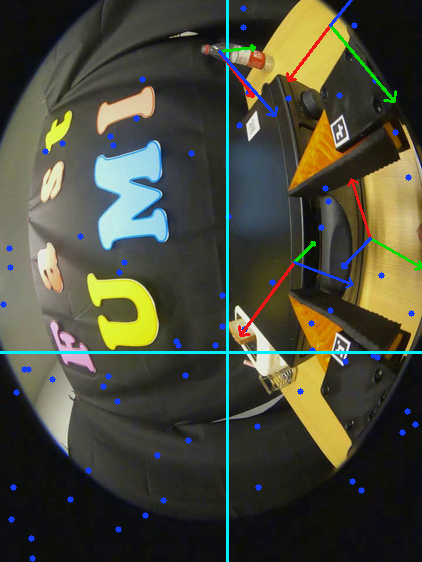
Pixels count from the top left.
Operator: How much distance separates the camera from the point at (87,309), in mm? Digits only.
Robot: 604
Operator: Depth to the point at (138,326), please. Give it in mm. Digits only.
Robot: 635
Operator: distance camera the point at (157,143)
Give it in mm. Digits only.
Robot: 483
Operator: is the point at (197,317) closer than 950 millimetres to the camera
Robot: yep
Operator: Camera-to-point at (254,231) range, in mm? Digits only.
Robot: 233
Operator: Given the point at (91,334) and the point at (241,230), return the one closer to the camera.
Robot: point at (241,230)
